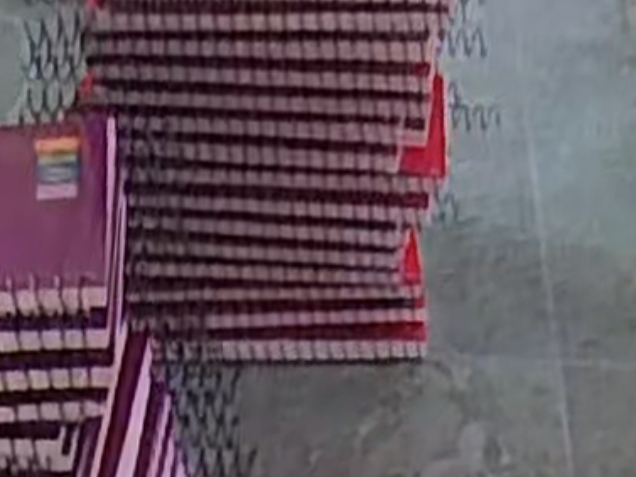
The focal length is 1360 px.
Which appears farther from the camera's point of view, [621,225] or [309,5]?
[621,225]

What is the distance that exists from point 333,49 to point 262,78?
1.15 inches

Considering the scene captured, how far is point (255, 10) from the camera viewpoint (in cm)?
49.3

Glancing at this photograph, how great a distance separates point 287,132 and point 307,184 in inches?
0.96

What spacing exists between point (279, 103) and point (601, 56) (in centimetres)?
32.1

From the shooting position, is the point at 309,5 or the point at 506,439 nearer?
the point at 309,5

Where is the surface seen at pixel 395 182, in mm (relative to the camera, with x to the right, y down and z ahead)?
(30, -22, 533)

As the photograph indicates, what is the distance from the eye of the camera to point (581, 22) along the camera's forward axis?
808mm

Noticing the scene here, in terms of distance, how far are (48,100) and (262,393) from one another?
14.8cm

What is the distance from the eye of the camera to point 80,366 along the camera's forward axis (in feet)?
1.14

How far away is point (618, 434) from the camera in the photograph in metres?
0.55

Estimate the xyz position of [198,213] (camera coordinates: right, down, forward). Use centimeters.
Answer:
(-4.8, -1.0, 54.5)

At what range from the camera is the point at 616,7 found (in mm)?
837

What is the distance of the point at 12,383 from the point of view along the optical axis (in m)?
0.35

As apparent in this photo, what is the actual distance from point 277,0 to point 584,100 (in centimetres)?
30.5

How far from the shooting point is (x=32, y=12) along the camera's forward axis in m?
0.49

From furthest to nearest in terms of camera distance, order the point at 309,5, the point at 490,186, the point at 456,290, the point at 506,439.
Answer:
the point at 490,186 > the point at 456,290 > the point at 506,439 > the point at 309,5

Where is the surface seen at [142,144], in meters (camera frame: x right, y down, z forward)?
(-0.069, -0.037, 0.530)

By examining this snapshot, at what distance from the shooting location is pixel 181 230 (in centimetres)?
54.9

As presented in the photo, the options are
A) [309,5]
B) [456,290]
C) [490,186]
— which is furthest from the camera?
[490,186]

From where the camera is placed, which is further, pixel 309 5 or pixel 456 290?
pixel 456 290

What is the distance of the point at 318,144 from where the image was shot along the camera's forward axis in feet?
1.72

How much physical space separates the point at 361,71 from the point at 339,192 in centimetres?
5.4
